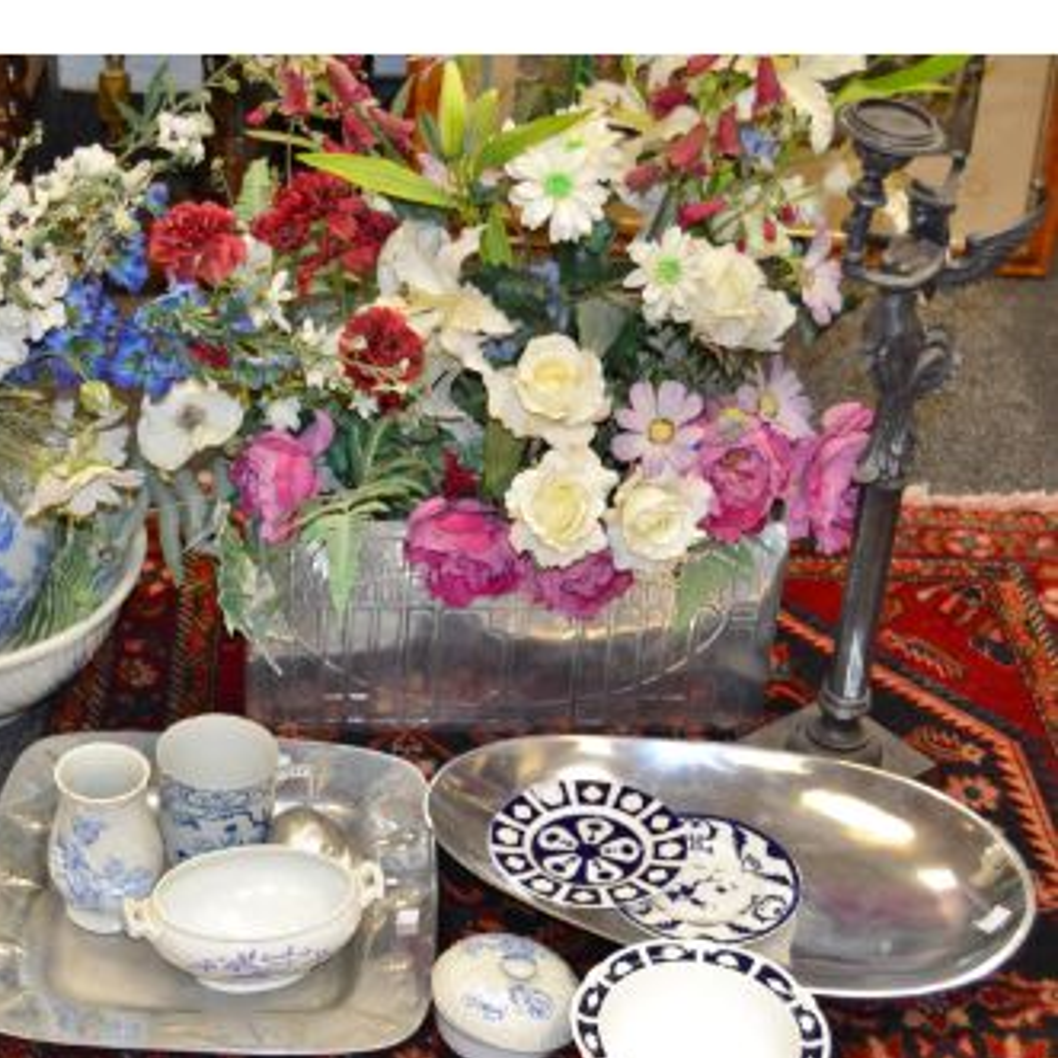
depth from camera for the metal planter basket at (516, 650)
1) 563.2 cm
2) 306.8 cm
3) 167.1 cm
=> 2
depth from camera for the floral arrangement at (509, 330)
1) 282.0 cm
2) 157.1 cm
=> 1
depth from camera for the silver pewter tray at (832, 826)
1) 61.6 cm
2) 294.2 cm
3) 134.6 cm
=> 2
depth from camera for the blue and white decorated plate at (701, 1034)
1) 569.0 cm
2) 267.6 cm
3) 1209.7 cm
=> 2
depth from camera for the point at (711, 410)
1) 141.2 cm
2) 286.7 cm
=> 2
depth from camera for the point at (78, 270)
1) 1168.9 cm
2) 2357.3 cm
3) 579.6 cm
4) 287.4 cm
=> 4
